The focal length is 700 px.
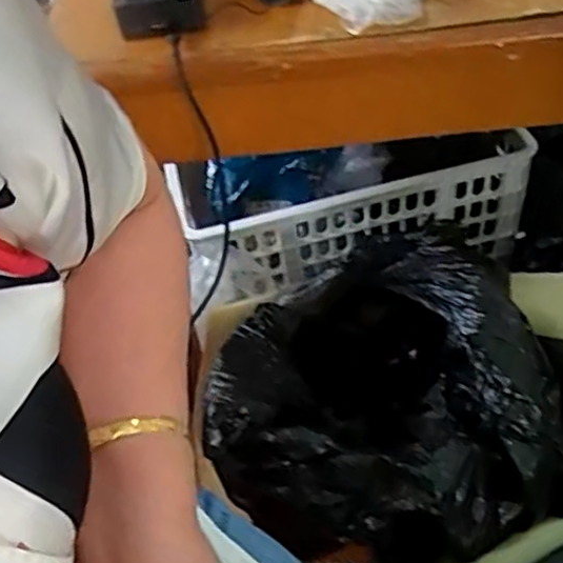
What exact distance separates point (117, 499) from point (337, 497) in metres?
0.34

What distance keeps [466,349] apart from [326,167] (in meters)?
0.35

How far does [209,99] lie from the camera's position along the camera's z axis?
61.4 centimetres

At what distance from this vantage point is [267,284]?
37.97 inches

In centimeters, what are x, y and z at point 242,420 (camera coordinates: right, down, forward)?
(-3.4, 12.4, 64.0)

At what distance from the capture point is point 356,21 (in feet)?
1.85

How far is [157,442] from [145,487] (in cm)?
2.3

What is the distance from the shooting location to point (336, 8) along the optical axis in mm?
569

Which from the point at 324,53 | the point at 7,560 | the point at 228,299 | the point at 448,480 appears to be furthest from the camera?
the point at 228,299

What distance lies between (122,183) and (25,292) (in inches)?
4.69

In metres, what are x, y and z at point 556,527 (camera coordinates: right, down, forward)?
(0.298, 0.267, 0.749)

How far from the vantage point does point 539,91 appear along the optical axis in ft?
1.96

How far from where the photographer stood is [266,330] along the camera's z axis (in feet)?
2.52

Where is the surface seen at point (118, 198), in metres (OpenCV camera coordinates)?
(-0.080, -0.042, 0.355)

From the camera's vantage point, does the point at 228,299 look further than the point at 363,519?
Yes

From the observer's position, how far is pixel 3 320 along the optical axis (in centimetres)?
24.1

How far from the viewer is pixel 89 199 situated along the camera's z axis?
1.081ft

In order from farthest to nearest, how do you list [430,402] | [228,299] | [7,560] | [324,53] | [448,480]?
[228,299]
[430,402]
[448,480]
[324,53]
[7,560]

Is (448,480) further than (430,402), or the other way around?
(430,402)

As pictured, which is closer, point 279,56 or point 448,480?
point 279,56

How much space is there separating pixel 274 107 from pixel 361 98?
0.259 feet

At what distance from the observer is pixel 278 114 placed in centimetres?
63.2

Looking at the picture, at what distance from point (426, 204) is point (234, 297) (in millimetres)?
291
